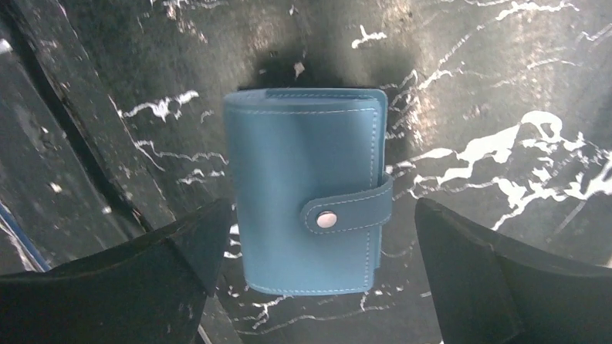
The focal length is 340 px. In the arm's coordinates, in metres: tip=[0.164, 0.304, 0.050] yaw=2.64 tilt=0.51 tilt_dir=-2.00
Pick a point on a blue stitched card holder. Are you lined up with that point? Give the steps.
Blue stitched card holder: at (313, 183)
Where the gripper would land: (322, 202)
Gap right in the image ≈ -0.004 m
Gap up in the image ≈ 0.008 m
Image right, in the arm's axes = (cos(yaw), sin(yaw)) = (cos(2.64), sin(2.64)) = (-0.877, 0.481)
Image up, in the arm's axes = (-sin(yaw), cos(yaw)) = (-0.481, -0.877)
Move = gap right × image right + gap up × image up = -0.004 × (-0.877, 0.481) + 0.008 × (-0.481, -0.877) = (0.000, -0.009) m
Target = tip + move = (0.164, 0.304) + (0.000, -0.009) = (0.164, 0.295) m
Length of the move = √(0.000² + (-0.009)²) = 0.009 m
Lined up (within 0.02 m)? 0.009 < 0.02, so yes
